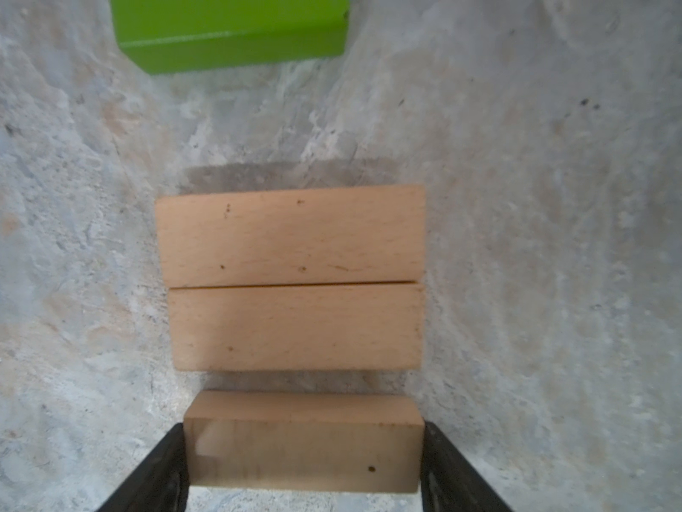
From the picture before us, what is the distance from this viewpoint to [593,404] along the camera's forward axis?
11.0 cm

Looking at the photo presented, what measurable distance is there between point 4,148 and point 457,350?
163 millimetres

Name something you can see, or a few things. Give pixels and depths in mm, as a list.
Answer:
- tan bar (304, 438): 85 mm
- green brick (228, 35): 74 mm

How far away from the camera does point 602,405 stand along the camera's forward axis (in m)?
0.110

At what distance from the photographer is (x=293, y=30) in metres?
0.076

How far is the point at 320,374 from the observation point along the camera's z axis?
9.9 centimetres

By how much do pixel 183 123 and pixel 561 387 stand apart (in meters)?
0.151

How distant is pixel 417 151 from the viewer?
0.095m

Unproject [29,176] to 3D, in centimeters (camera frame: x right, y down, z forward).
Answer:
(-10.2, -2.5, 8.3)

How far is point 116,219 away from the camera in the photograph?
0.287 feet

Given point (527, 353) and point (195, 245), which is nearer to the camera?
point (195, 245)

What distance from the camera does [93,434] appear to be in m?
0.093

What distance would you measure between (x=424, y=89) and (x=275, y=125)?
0.152 feet

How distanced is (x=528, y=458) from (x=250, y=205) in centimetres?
12.8

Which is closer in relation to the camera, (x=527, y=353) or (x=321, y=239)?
(x=321, y=239)

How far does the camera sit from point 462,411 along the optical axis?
10.6 centimetres

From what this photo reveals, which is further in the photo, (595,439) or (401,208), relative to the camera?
(595,439)

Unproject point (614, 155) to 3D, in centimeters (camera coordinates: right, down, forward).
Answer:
(8.1, -2.8, 10.1)
